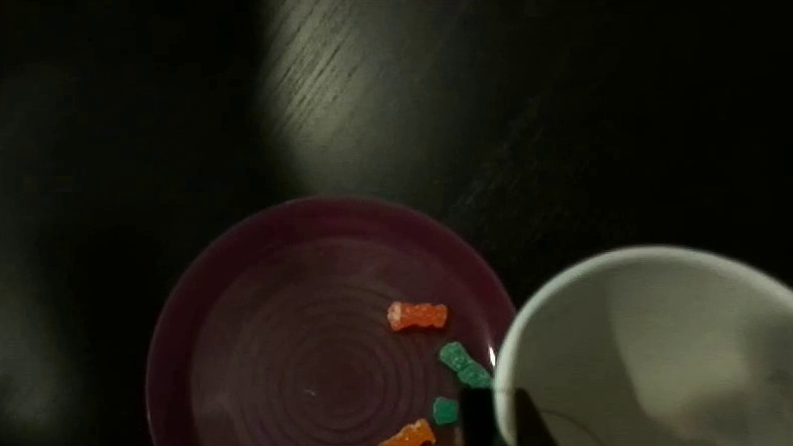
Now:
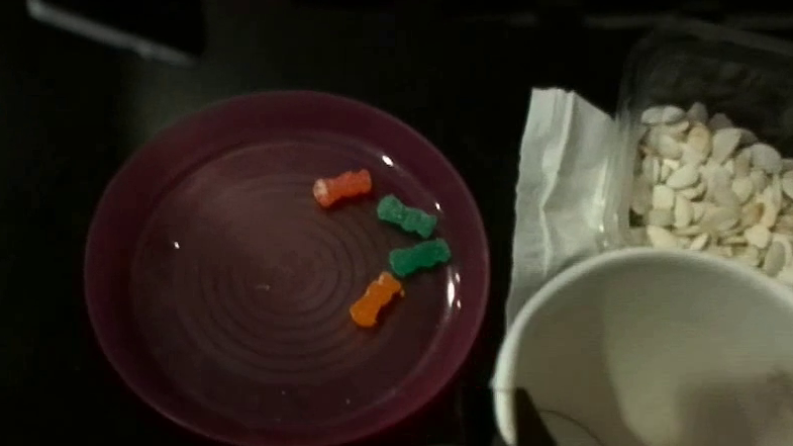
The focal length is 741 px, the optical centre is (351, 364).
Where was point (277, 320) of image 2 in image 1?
[310, 427]
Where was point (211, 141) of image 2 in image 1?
[310, 229]
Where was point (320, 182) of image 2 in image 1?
[397, 306]
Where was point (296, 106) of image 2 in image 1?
[402, 220]
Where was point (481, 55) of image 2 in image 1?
[611, 212]
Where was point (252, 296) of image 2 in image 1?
[295, 397]
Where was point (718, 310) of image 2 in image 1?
moved
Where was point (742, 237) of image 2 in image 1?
out of view
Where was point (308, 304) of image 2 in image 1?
[343, 423]
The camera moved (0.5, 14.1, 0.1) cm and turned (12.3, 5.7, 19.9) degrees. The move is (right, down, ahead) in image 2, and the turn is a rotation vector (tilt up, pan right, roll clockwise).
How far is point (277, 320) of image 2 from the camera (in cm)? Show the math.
Match in image 1: (310, 427)
Lens distortion: small
With the camera's turn undone = (310, 427) rotated by (-12.3, -5.7, -19.9) degrees = (287, 615)
Parallax in y = 615 − 320 = 295 px
Pixels from centre = 615 − 364 = 251 px
Depth = (focal length × move down − pixels from centre × move ahead) / parallax = (741 × 14.1 − 251 × 0.1) / 295 = (10448.1 − 25.1) / 295 = 10423 / 295 = 35.3 cm
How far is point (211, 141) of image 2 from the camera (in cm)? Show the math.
Match in image 1: (310, 229)
Lens distortion: small
With the camera's turn undone = (310, 229) rotated by (-12.3, -5.7, -19.9) degrees = (221, 421)
Parallax in y = 421 − 141 = 280 px
Pixels from centre = 421 − 364 = 57 px
Depth = (focal length × move down − pixels from centre × move ahead) / parallax = (741 × 14.1 − 57 × 0.1) / 280 = (10448.1 − 5.7) / 280 = 10442.4 / 280 = 37.3 cm
